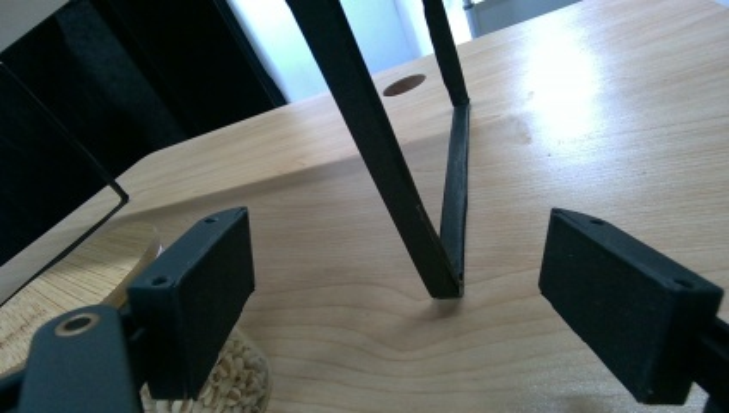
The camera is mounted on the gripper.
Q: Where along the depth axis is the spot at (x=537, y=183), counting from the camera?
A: Roughly 19.4 cm.
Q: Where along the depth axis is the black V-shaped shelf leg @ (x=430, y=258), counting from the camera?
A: Roughly 14.5 cm.
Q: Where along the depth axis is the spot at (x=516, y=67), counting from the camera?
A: Roughly 32.2 cm.
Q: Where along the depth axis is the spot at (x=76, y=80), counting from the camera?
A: Roughly 132.0 cm.
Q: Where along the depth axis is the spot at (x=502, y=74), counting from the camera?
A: Roughly 32.2 cm.
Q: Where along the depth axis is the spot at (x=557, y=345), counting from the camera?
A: Roughly 12.6 cm.
